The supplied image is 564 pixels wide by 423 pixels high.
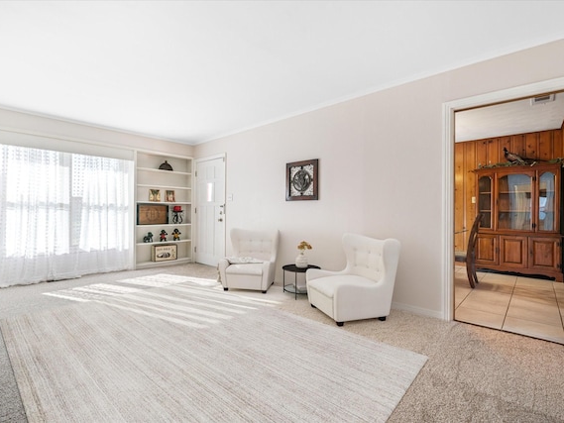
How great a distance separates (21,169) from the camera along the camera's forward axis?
429cm

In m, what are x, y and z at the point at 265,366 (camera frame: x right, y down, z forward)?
(-0.13, 1.15, 2.17)

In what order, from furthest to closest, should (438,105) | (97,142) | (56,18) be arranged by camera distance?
(97,142) → (438,105) → (56,18)

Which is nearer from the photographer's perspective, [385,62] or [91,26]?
[91,26]

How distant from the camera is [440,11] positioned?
228 cm

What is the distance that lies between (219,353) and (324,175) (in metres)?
2.70

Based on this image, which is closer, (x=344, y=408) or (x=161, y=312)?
(x=344, y=408)

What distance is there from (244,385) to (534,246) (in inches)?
227

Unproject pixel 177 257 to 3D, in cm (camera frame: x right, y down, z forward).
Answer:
(-230, 100, 635)

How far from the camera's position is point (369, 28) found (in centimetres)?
247

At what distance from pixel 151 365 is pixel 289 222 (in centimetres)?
288

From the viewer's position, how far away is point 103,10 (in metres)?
2.17

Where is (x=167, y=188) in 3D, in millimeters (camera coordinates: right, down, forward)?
(-2504, -496, 6251)

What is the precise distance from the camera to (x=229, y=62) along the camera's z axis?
3009 mm

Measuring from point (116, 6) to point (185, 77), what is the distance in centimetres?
119

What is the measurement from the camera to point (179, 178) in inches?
257

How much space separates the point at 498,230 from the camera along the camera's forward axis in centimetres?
572

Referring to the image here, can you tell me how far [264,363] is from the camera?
2.21 meters

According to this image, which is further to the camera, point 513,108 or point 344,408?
point 513,108

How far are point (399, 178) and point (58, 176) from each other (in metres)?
5.18

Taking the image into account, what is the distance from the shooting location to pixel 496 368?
2218 mm

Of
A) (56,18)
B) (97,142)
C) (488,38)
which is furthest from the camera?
(97,142)

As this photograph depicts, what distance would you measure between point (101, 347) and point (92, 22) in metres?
2.67
